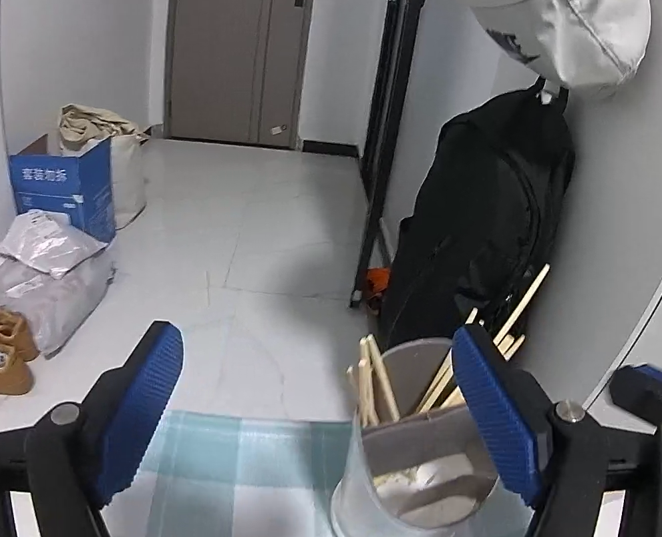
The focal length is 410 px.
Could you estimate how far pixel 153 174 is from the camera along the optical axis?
1.84m

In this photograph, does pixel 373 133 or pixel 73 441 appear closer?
pixel 73 441

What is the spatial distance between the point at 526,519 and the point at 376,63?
90.22 inches

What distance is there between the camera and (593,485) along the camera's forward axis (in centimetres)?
5.9

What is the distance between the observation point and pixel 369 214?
3.532ft

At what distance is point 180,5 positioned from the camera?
1.88m

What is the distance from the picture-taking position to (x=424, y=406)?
292mm

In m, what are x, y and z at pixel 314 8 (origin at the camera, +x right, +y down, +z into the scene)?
(-0.081, -1.421, 1.938)

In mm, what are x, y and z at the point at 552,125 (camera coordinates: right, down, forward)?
(269, -166, 424)

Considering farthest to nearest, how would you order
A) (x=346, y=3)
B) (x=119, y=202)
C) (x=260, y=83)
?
(x=260, y=83) > (x=346, y=3) > (x=119, y=202)

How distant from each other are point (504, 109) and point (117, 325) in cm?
102.3

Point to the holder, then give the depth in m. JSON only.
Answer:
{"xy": [409, 469], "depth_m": 0.284}

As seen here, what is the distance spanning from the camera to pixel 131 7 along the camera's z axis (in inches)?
61.48

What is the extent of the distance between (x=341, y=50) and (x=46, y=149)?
164.1cm

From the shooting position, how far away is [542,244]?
1.435ft

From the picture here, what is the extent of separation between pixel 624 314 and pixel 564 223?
16.1 cm

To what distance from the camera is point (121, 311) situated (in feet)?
3.44

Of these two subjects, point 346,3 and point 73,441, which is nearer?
point 73,441
